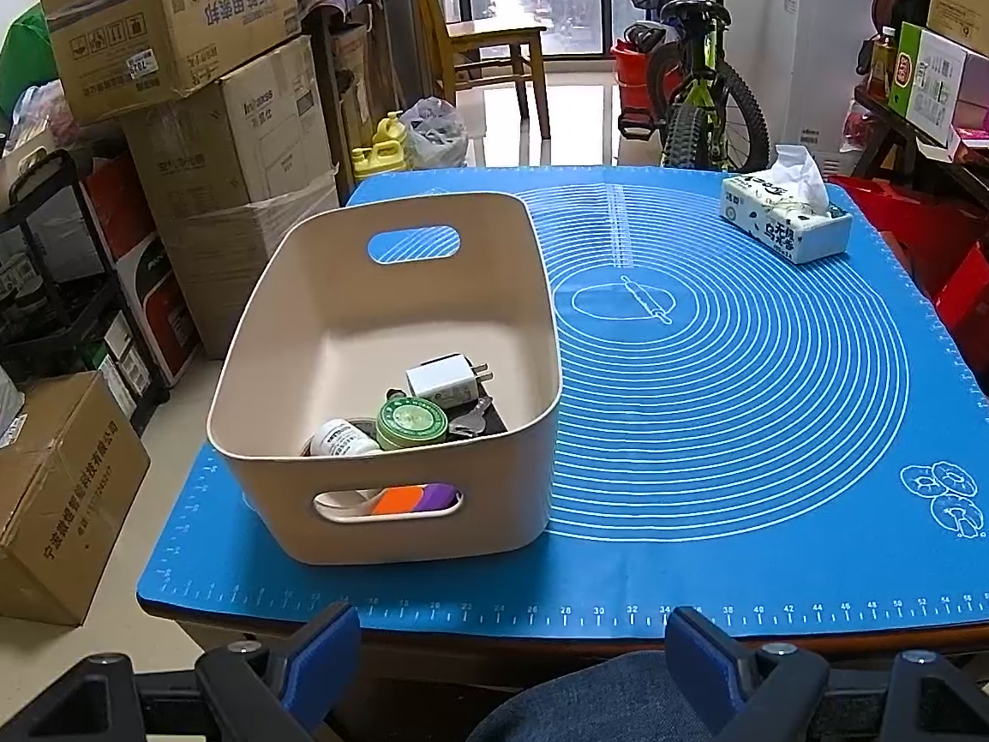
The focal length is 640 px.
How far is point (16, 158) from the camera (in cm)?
71.0
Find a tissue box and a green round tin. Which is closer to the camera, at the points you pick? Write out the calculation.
Tissue box: at (786, 217), depth ≈ 60.8 cm
Green round tin: at (413, 424), depth ≈ 43.2 cm
Compare the depths: 43.2 < 60.8
Closer to the camera: green round tin
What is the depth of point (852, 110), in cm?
130.9
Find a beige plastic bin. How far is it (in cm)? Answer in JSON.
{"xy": [310, 350], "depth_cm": 52.5}
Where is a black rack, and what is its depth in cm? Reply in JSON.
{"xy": [27, 281], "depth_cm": 93.4}
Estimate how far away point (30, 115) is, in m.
0.84
